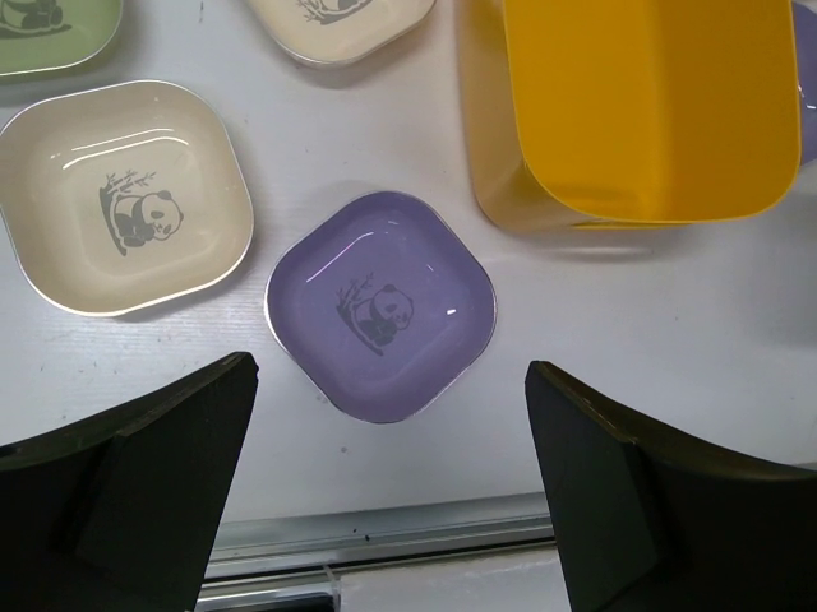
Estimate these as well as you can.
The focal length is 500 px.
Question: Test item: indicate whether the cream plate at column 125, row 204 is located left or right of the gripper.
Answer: left

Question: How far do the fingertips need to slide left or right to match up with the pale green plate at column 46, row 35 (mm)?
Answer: left: 245

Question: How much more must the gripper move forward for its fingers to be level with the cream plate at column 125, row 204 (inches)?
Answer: 7.6

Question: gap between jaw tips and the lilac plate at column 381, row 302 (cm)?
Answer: 23.3

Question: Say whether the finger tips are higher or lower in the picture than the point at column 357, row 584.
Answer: higher

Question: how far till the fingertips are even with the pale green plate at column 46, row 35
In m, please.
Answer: 0.279

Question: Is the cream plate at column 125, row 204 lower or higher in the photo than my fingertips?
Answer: higher

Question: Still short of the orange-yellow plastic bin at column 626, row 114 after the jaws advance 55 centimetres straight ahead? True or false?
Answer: false

